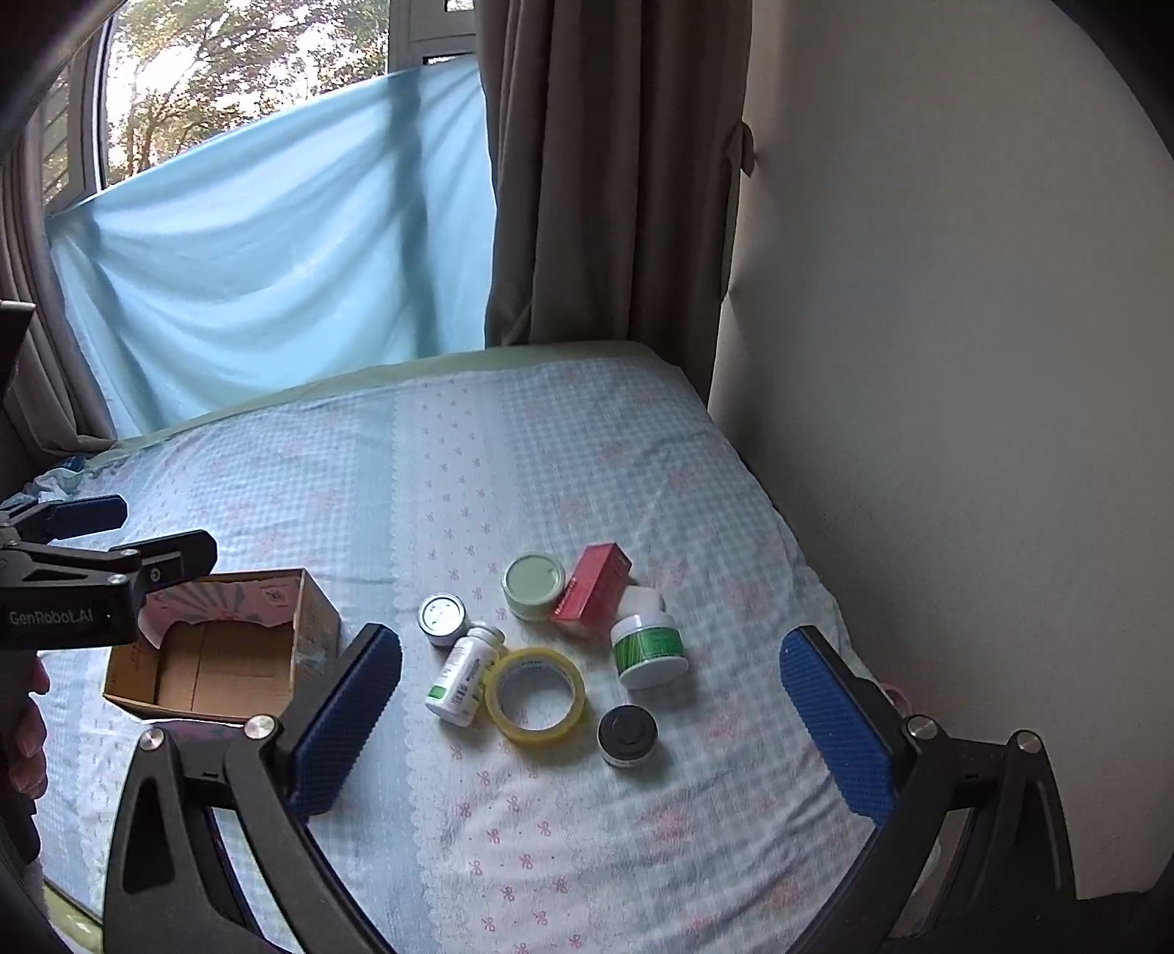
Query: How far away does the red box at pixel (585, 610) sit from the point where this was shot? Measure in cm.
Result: 44.2 cm
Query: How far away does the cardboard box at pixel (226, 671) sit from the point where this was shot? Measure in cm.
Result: 39.2 cm
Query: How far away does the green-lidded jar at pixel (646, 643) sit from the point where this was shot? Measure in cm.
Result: 40.3 cm
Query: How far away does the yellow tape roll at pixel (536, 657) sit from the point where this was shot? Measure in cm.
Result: 42.4 cm
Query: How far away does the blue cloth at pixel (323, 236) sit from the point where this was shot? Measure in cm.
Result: 74.5 cm
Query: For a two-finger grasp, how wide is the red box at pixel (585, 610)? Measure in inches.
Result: 2.3 in
